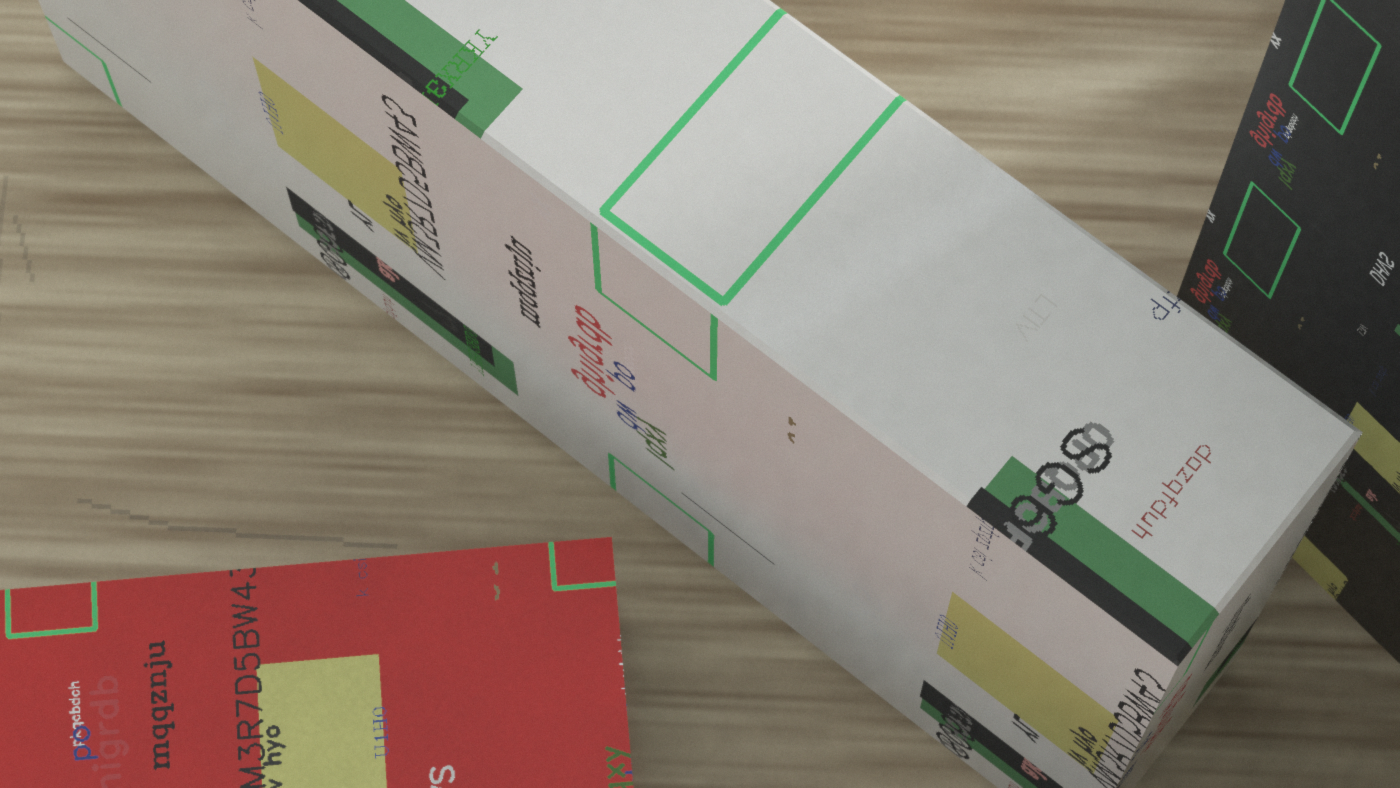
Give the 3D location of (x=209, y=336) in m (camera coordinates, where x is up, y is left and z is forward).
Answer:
(0.008, 0.072, 0.496)

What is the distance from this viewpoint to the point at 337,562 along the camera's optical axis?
1.480ft

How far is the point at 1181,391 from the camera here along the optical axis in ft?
1.27

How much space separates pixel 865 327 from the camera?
1.276 feet

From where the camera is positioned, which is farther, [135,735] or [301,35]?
[135,735]

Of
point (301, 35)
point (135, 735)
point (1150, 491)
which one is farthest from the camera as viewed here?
point (135, 735)

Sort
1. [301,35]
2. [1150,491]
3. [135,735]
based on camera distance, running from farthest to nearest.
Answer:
1. [135,735]
2. [301,35]
3. [1150,491]

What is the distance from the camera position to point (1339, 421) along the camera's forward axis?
15.16 inches

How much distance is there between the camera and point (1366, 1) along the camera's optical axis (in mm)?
354

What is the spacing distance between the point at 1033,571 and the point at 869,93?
0.198 feet

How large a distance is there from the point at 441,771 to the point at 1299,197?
134mm

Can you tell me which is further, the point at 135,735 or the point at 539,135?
the point at 135,735

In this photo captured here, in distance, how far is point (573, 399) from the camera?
1.518 feet

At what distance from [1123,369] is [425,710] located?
11.1 centimetres

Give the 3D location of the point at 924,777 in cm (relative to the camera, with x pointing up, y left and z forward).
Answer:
(-5.4, -3.1, 47.4)

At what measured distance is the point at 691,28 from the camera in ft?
1.32

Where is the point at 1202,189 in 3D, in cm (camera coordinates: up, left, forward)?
(3.1, -7.5, 50.4)

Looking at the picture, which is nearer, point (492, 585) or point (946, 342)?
point (946, 342)

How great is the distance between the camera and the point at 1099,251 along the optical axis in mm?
392

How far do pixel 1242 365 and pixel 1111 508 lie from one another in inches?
0.92

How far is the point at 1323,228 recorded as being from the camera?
1.312ft

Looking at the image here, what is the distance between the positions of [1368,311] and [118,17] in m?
0.18

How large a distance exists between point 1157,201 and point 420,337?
11.1cm
